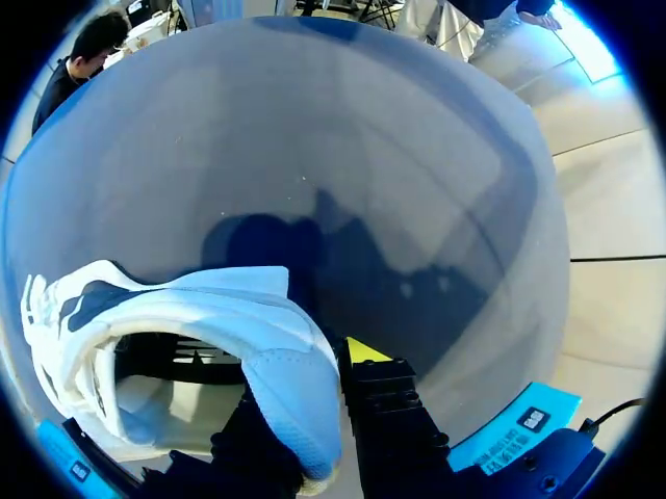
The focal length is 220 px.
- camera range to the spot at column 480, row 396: 19.8 cm
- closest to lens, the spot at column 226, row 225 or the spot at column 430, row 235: the spot at column 226, row 225
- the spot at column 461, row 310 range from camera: 18.7 cm
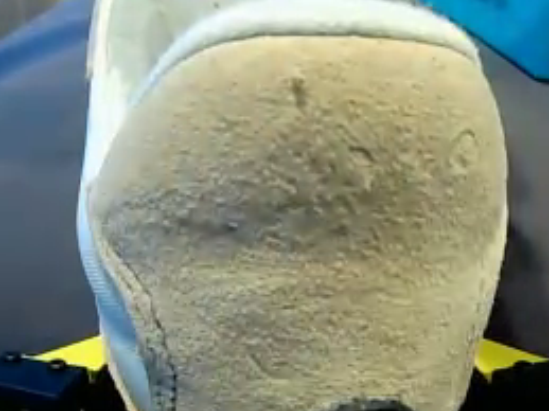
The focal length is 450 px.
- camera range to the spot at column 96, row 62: 10.4 cm
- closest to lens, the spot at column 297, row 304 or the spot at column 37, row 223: the spot at column 297, row 304
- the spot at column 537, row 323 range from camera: 14.8 cm
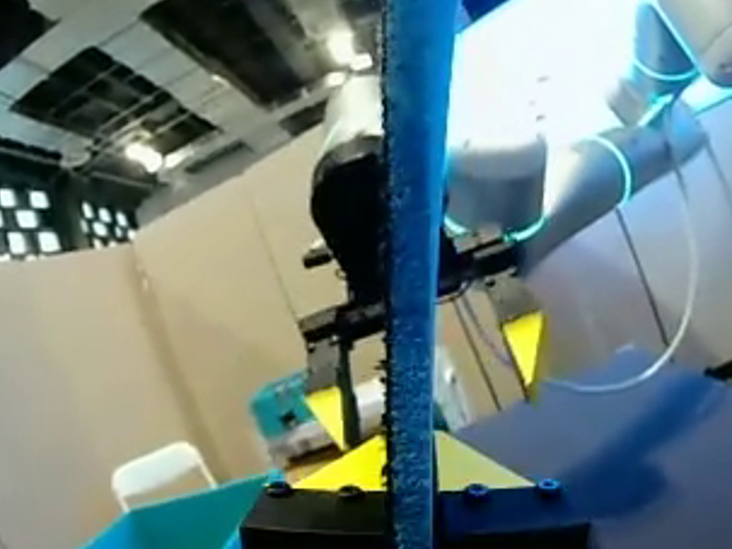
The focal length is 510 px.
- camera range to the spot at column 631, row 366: 86.3 cm
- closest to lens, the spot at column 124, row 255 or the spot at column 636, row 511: the spot at column 636, row 511
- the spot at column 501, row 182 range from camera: 41.4 cm
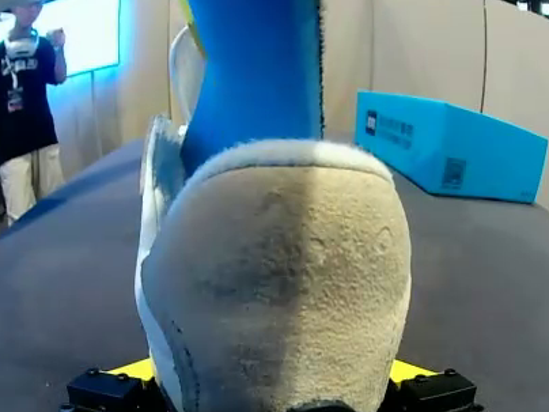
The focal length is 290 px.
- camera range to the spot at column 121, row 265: 21.4 cm
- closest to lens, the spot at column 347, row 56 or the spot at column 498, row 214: the spot at column 498, row 214
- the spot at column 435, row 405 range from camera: 5.6 cm
